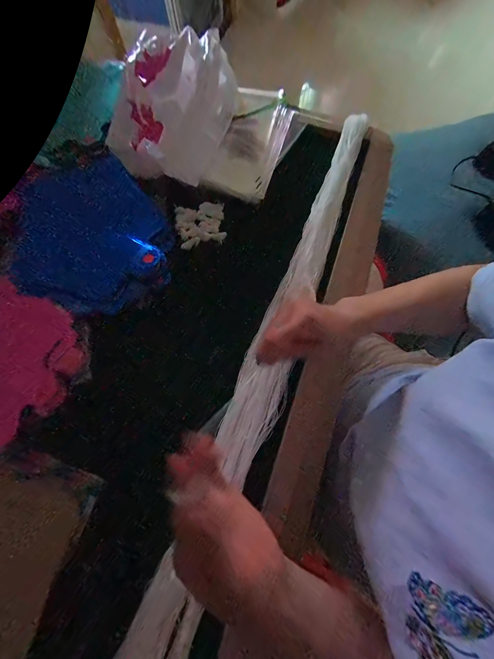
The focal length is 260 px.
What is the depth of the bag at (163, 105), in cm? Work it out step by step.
Edges: (187, 26), (187, 184)
Real span ~ 24.7 cm
Apparent span = 184 - 26 = 158 px
Depth = focal length * real span / apparent span = 260 * 24.7 / 158 = 40.6 cm
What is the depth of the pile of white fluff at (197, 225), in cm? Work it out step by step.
Edges: (174, 226), (223, 217)
Real span ~ 8.0 cm
Apparent span = sqrt((223 - 174)**2 + (226 - 217)**2) = 50 px
Depth = focal length * real span / apparent span = 260 * 8.0 / 50 = 41.6 cm
